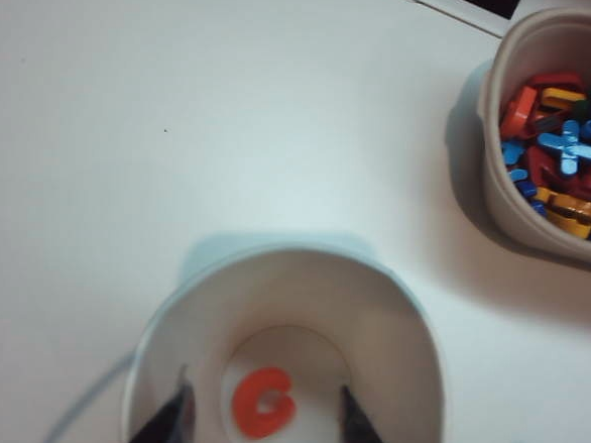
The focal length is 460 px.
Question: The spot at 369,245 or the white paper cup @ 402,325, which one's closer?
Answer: the white paper cup @ 402,325

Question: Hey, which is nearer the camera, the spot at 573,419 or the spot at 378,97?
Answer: the spot at 573,419

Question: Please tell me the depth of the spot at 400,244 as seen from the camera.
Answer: around 20.6 centimeters

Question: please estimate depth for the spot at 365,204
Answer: around 21.2 centimeters

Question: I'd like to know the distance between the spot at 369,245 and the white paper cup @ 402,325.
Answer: around 8.9 centimeters

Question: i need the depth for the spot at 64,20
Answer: around 24.2 centimeters

